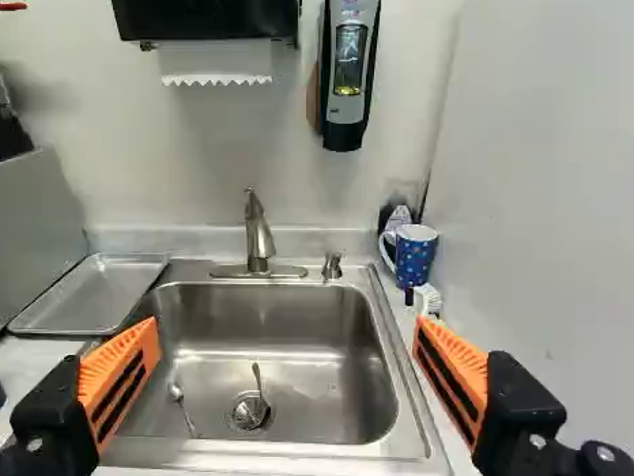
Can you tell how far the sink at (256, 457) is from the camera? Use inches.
17.1

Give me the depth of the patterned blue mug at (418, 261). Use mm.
746

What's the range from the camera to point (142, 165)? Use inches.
32.3

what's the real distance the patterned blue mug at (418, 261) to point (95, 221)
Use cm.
87.3

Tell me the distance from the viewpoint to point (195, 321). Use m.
0.838

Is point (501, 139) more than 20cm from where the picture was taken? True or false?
true

